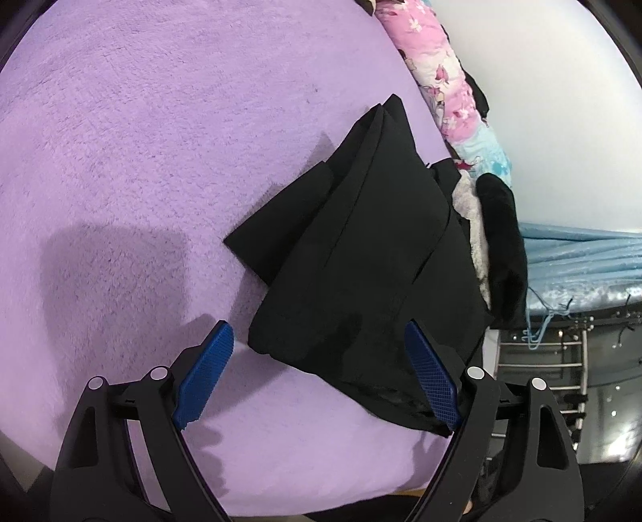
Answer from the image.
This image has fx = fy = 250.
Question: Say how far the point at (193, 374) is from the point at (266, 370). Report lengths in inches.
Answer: 3.6 inches

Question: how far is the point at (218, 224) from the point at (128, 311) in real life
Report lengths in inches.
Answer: 3.0 inches

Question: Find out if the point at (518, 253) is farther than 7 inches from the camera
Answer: yep

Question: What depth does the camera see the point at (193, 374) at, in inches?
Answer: 2.8 inches

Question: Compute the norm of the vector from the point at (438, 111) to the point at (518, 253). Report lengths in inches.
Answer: 21.4 inches

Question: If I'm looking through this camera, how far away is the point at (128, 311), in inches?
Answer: 4.0 inches

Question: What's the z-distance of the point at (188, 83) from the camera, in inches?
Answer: 4.7 inches

